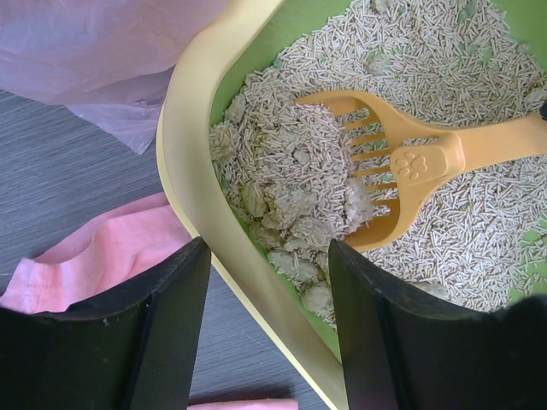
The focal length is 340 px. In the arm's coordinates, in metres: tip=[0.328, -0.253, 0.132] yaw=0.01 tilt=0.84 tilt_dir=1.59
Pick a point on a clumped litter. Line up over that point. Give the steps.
Clumped litter: pixel (443, 60)
Where the gripper would land: (270, 226)
Error right in the image ≈ 0.124 m
Error up in the image ≈ 0.122 m
Image right, in the arm's axes = (cos(yaw), sin(yaw)) = (cos(0.01), sin(0.01)) = (1.000, 0.010)
Image up, in the arm's axes = (-sin(yaw), cos(yaw)) = (-0.010, 1.000)
Move = error right · image right + error up · image up = 0.124 · (1.000, 0.010) + 0.122 · (-0.010, 1.000) = (0.123, 0.123) m
Goal = tip + move = (0.328, -0.253) + (0.123, 0.123) = (0.451, -0.130) m
Length of the move = √(0.123² + 0.123²) = 0.174 m
Lined up before the move (within 0.02 m)? 0.174 ≥ 0.02, so no
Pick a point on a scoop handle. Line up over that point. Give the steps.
Scoop handle: pixel (492, 144)
Where the gripper would land: (270, 226)
Error right in the image ≈ 0.100 m
Error up in the image ≈ 0.046 m
Image right, in the arm's axes = (cos(yaw), sin(yaw)) = (cos(0.01), sin(0.01)) = (1.000, 0.010)
Image up, in the arm's axes = (-sin(yaw), cos(yaw)) = (-0.010, 1.000)
Move = error right · image right + error up · image up = 0.100 · (1.000, 0.010) + 0.046 · (-0.010, 1.000) = (0.100, 0.047) m
Goal = tip + move = (0.328, -0.253) + (0.100, 0.047) = (0.428, -0.206) m
Length of the move = √(0.100² + 0.047²) = 0.110 m
Lined up before the move (within 0.02 m)? 0.110 ≥ 0.02, so no
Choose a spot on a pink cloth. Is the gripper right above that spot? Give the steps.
Pink cloth: pixel (128, 239)
Where the gripper would land: (270, 226)
Error right in the image ≈ -0.104 m
Error up in the image ≈ -0.012 m
Image right, in the arm's axes = (cos(yaw), sin(yaw)) = (cos(0.01), sin(0.01)) = (1.000, 0.010)
Image up, in the arm's axes = (-sin(yaw), cos(yaw)) = (-0.010, 1.000)
Move = error right · image right + error up · image up = -0.104 · (1.000, 0.010) + (-0.012) · (-0.010, 1.000) = (-0.104, -0.013) m
Goal = tip + move = (0.328, -0.253) + (-0.104, -0.013) = (0.224, -0.266) m
Length of the move = √((-0.104)² + (-0.013)²) = 0.105 m
Lined up (within 0.02 m)? 0.105 ≥ 0.02, so no
